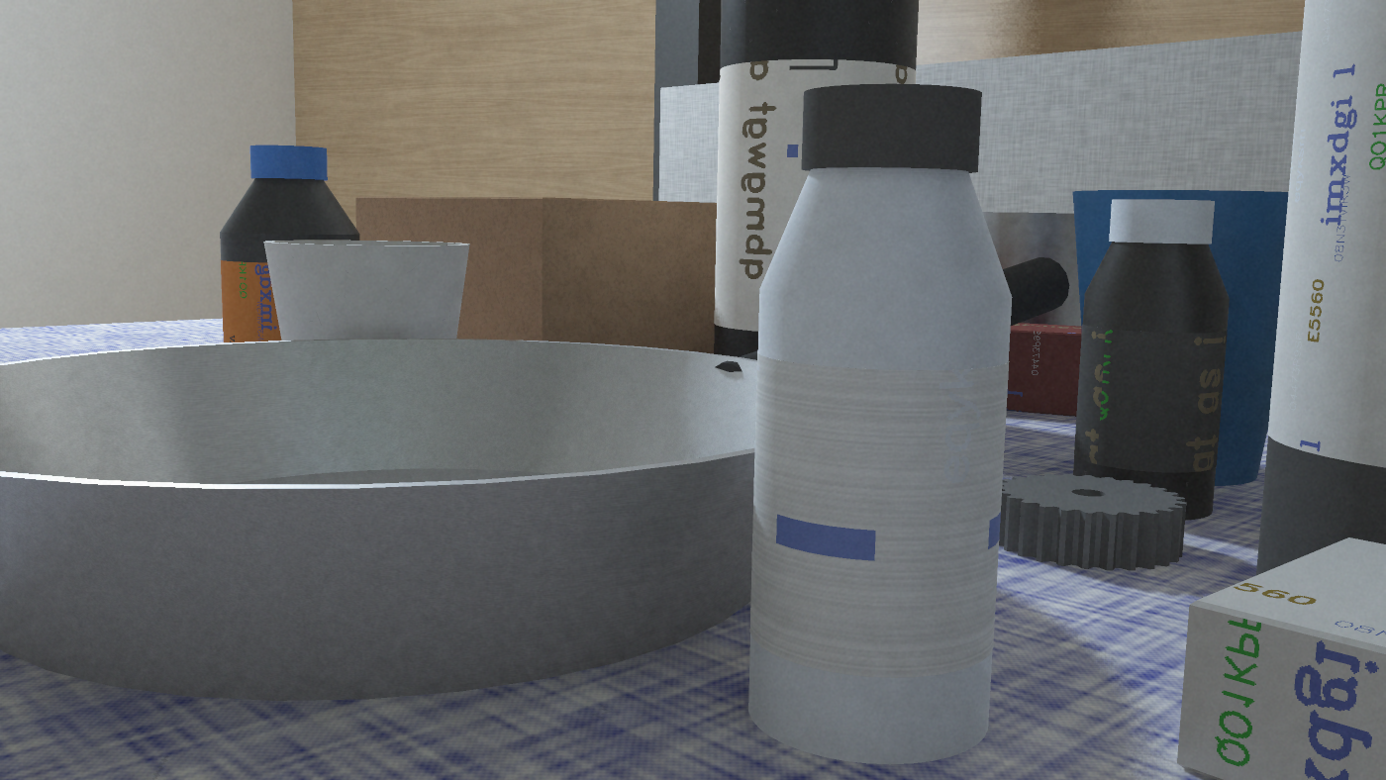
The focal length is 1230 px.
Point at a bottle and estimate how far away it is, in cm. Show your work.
Location: (1154, 352)
Endpoints: (1081, 352), (1223, 362)
Size in the image = √((1223 − 1081)² + (362 − 352)²) = 142 px
Actual size ≈ 4.1 cm
Depth = focal length × actual size ÷ size in the image = 1230 × 4.1 ÷ 142 = 35.5 cm
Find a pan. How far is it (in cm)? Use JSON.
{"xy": [380, 548], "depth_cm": 20.5}
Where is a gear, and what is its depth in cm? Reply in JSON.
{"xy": [1091, 522], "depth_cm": 31.8}
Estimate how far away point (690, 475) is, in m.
0.223
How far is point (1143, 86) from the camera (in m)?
0.937
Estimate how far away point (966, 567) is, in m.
0.203
